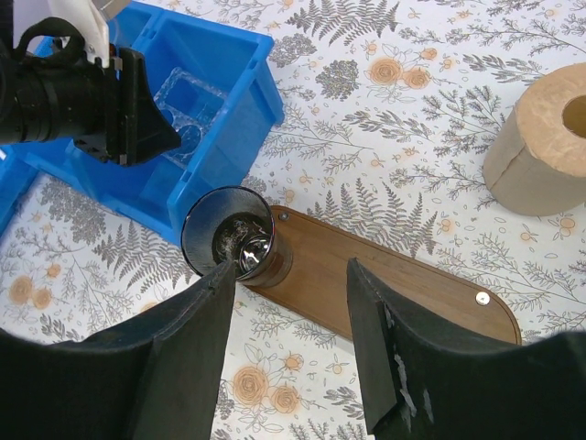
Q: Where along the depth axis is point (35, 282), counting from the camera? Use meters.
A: Point (35, 282) sits 0.494 meters from the camera.
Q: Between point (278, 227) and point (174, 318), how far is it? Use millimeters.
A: Measured in 3D, the distance from point (174, 318) to point (278, 227) is 319 millimeters.
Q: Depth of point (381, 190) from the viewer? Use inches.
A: From where the picture was taken, point (381, 190) is about 16.4 inches away.
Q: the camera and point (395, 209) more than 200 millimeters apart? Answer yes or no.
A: Yes
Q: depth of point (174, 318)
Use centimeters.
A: Point (174, 318) has a depth from the camera of 8.7 centimeters.
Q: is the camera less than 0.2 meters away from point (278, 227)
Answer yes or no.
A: No
